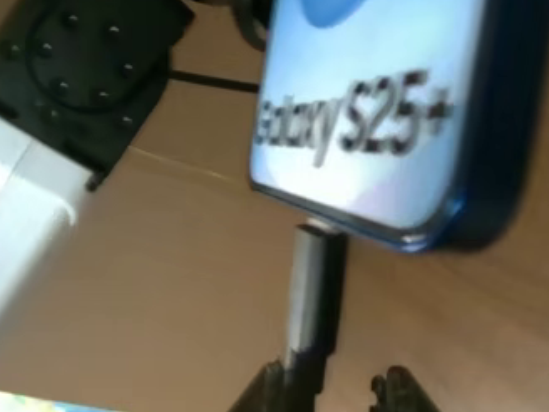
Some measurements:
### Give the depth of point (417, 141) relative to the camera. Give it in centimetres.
5.3 centimetres

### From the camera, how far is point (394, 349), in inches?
23.3 inches

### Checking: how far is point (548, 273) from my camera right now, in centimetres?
40.0 centimetres

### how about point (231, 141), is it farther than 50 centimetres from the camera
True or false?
true

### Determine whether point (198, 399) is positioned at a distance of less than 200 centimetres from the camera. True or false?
true

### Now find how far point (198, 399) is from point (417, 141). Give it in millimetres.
907 millimetres

